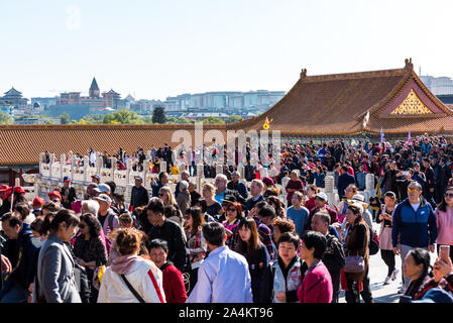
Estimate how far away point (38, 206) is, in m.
9.344
